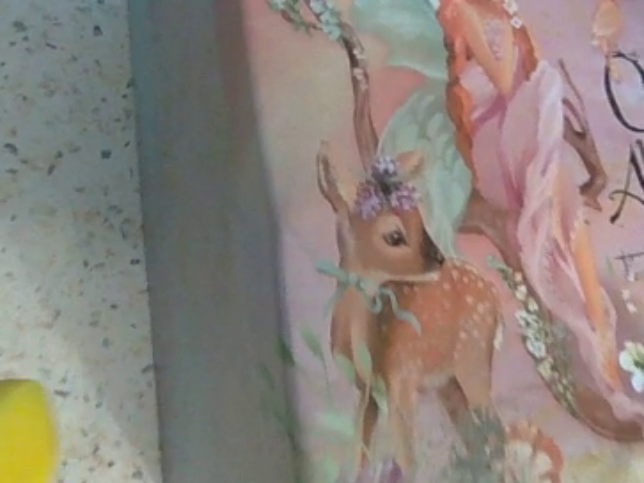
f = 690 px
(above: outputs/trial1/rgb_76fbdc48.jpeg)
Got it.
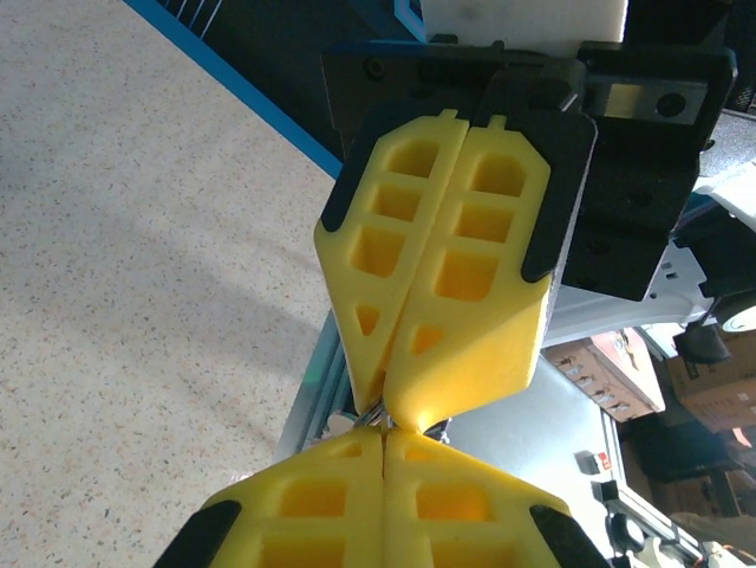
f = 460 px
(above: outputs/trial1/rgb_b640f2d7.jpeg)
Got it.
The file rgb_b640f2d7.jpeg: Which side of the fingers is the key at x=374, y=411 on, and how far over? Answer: That's 2 millimetres to the left.
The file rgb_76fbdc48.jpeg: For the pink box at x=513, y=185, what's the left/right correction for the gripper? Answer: Probably 33 millimetres to the right.
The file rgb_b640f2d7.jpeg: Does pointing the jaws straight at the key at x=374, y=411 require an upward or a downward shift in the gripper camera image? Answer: Should be up.
